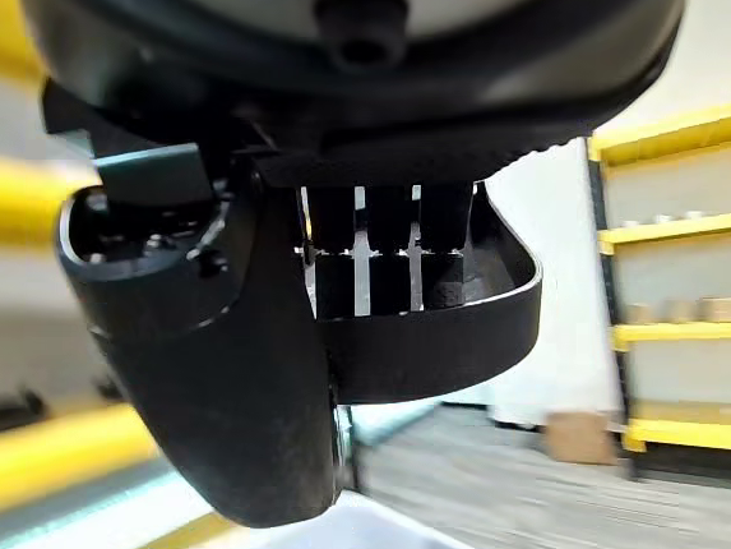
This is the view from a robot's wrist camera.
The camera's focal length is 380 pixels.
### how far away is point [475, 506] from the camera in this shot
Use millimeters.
1243

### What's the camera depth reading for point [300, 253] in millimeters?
78

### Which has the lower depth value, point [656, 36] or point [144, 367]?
point [656, 36]

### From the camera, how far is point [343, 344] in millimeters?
96

